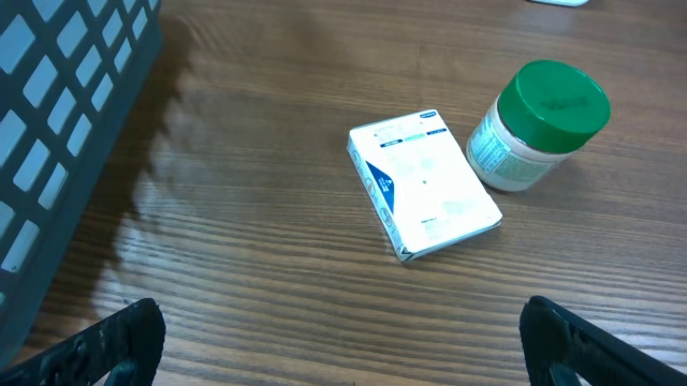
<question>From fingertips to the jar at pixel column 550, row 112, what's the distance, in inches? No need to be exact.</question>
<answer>8</answer>
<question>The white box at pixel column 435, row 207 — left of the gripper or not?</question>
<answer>No</answer>
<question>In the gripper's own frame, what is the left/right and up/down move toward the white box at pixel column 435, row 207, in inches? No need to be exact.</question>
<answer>3 right, 2 down</answer>
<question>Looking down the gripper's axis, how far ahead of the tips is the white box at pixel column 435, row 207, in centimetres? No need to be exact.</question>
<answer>15</answer>
